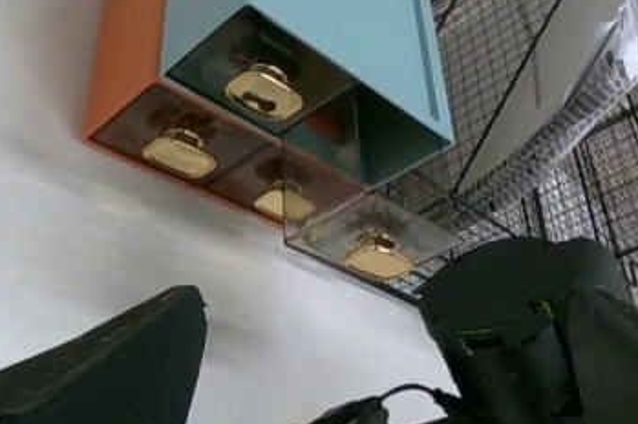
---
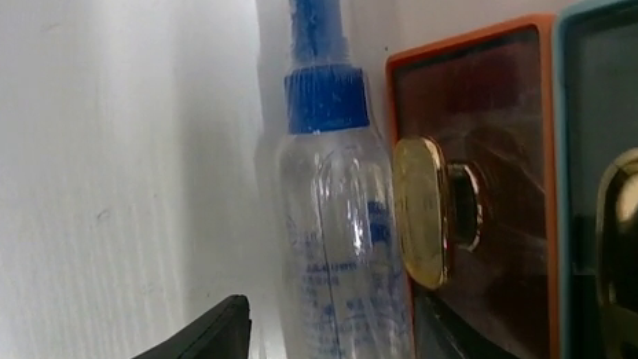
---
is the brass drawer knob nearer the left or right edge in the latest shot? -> Right
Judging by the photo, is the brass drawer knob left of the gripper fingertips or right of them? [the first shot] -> Left
